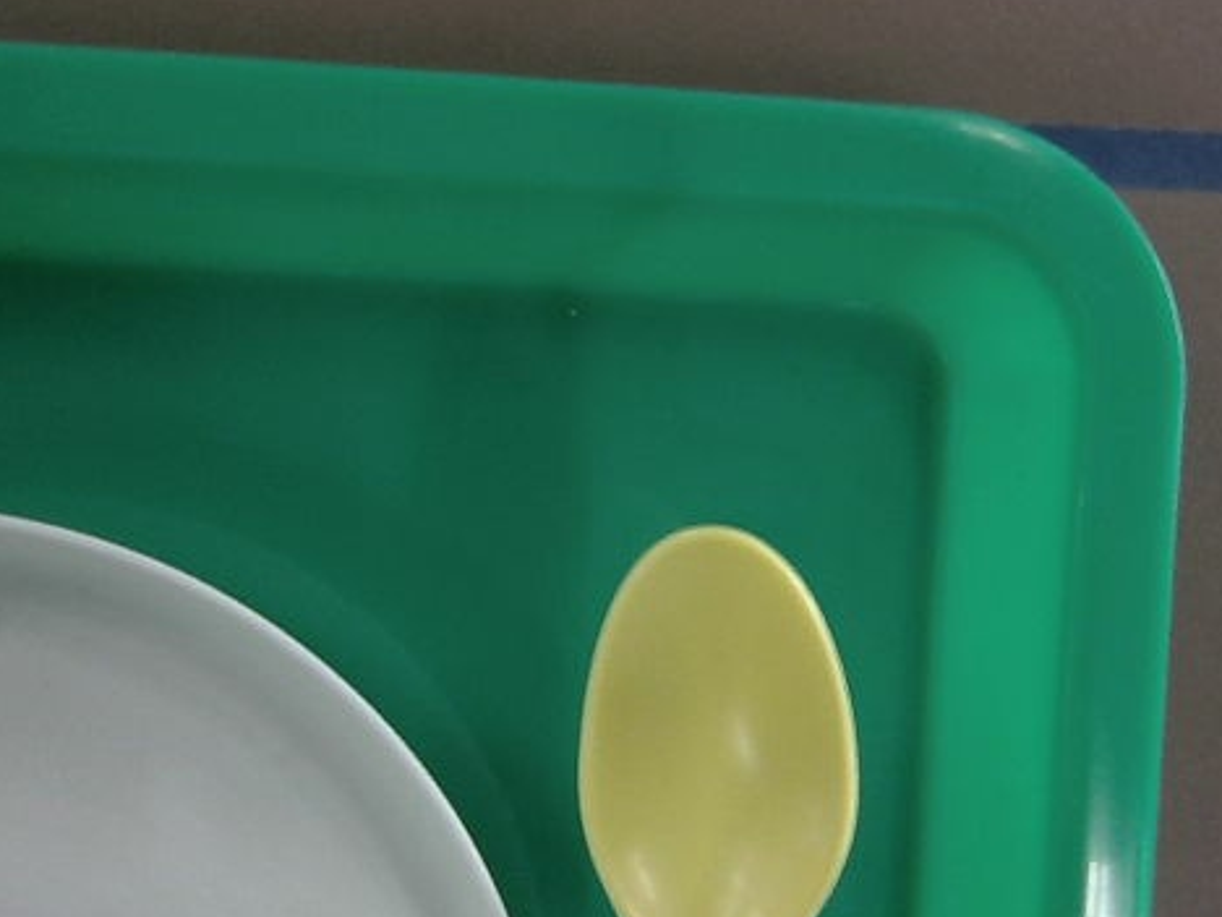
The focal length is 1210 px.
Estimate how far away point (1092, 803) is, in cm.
17.4
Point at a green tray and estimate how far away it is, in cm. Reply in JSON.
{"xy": [1032, 513], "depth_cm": 18.3}
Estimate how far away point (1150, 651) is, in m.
0.17
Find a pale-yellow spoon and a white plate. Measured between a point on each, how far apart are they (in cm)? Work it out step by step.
Pale-yellow spoon: at (719, 748), depth ≈ 15.3 cm
White plate: at (147, 852), depth ≈ 18.9 cm
Difference in the image plane ≈ 8.9 cm
Depth difference = 18.9 - 15.3 = 3.6 cm
Distance = √(difference in the image plane² + depth difference²) = √(8.9² + 3.6²) = 9.6 cm
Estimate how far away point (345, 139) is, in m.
0.16
